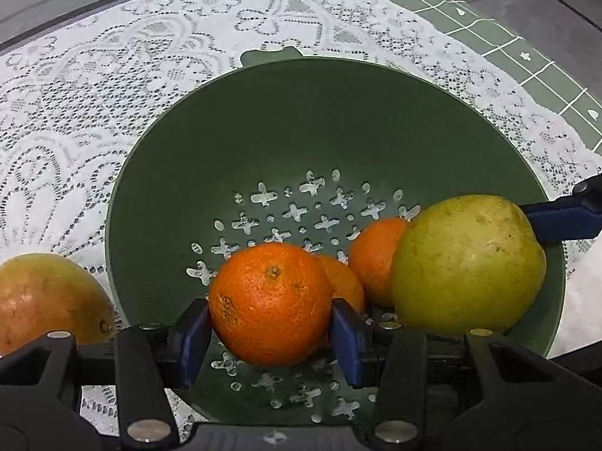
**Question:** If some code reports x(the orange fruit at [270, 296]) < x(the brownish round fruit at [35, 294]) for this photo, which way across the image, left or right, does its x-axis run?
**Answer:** Left.

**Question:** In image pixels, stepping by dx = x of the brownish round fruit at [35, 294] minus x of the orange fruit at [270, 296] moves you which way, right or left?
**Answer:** Left.

